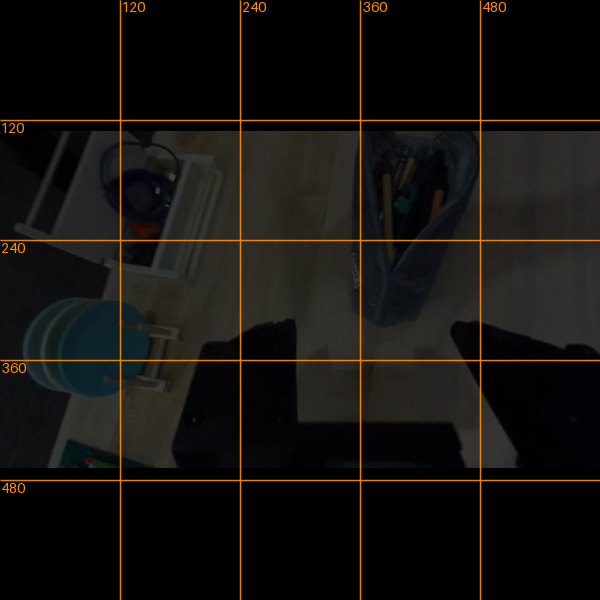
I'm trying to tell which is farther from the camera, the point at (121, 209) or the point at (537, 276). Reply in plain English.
The point at (121, 209) lies farther out.

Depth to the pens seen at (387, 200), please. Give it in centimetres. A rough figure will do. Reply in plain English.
Looks like 40 centimeters.

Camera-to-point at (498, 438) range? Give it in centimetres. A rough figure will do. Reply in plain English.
The camera is 35 centimeters from the point at (498, 438).

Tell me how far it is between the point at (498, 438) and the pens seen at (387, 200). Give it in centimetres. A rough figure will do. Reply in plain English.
I get 28 centimeters.

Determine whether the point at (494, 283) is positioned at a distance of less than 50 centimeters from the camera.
Yes.

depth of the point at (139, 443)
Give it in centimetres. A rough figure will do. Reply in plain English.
I'd estimate 44 centimeters.

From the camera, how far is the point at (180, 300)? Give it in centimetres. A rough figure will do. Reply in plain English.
Close to 48 centimeters.

